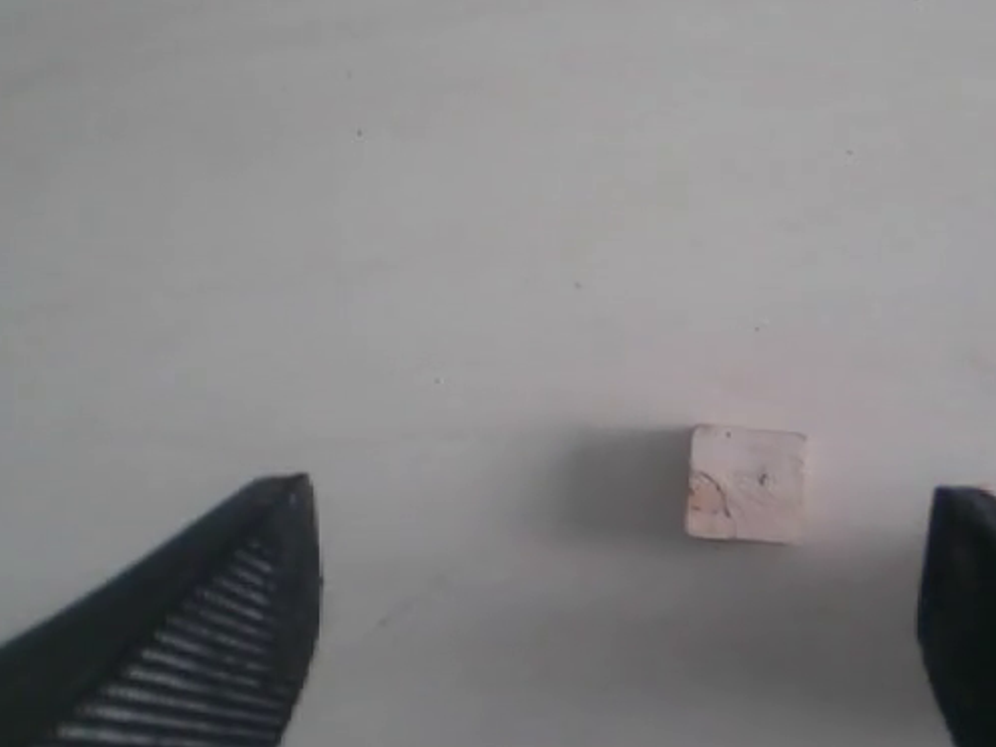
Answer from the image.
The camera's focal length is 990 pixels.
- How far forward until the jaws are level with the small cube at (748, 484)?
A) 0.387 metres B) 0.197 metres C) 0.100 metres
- B)
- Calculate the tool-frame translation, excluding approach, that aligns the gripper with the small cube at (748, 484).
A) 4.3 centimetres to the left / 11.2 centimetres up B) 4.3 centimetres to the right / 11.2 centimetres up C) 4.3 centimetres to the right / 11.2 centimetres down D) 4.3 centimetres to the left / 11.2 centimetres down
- C)
